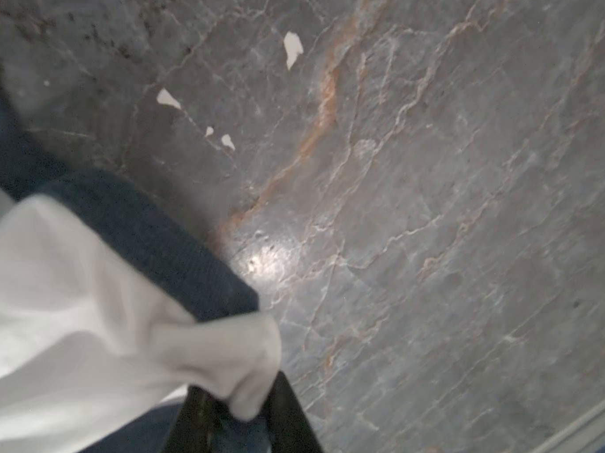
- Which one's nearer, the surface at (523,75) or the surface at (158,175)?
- The surface at (158,175).
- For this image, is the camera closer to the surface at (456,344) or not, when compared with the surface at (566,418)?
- Yes.
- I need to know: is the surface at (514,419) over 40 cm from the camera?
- No.
